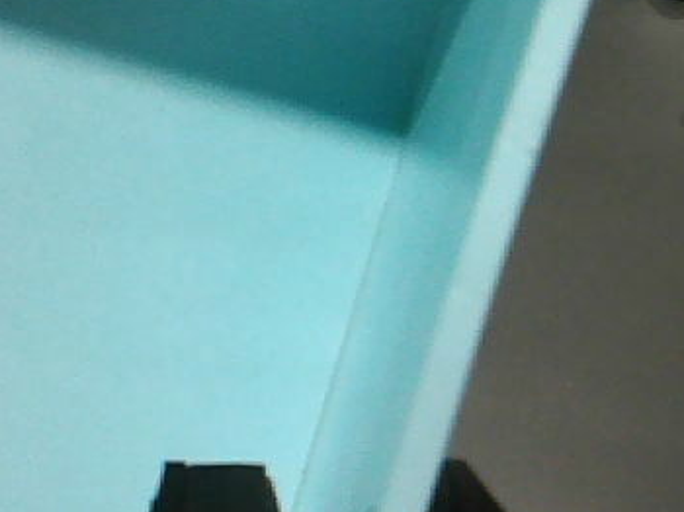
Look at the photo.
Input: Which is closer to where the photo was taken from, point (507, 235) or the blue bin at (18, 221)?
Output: Point (507, 235)
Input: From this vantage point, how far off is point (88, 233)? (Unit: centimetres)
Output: ~18.5 centimeters
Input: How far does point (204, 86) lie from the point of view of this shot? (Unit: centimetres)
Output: ~19.2 centimeters
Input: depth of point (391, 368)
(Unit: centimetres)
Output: ~13.5 centimeters
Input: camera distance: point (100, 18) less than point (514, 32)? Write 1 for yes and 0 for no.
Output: 0
